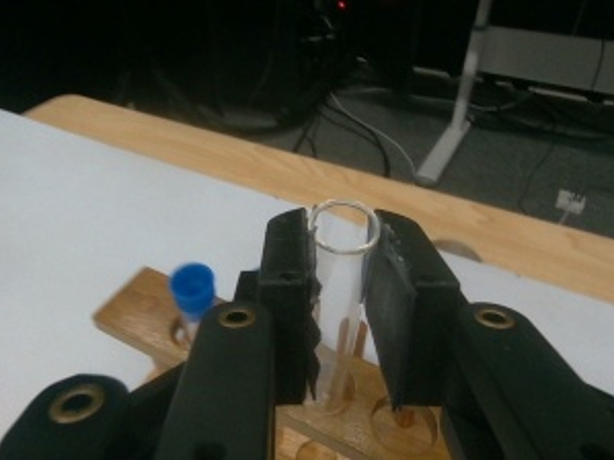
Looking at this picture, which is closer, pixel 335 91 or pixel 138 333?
pixel 138 333

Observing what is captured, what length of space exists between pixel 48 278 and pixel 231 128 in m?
1.361

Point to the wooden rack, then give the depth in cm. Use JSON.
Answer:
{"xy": [354, 419], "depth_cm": 15.9}

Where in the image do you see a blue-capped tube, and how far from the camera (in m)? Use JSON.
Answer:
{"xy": [194, 292], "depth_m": 0.157}

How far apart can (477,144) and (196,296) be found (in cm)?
163.8

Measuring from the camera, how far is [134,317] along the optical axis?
0.628ft

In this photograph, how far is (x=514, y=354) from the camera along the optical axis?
0.061 meters

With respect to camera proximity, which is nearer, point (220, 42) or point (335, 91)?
point (220, 42)

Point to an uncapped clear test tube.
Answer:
(343, 288)

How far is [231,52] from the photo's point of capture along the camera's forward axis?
146.6 centimetres

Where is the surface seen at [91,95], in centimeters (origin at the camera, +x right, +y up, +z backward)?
(-68.8, 42.9, -139.0)

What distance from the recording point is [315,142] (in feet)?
5.443

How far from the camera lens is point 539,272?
350 millimetres

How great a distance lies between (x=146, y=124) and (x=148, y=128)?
1.3 centimetres

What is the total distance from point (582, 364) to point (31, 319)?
354 mm

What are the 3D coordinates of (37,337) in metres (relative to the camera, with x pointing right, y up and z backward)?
(-0.176, -0.070, -0.285)

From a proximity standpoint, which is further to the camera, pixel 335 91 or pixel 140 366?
pixel 335 91

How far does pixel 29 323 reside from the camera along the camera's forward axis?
0.961 feet

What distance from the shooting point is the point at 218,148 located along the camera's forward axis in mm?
491

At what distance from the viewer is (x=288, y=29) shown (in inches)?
55.71
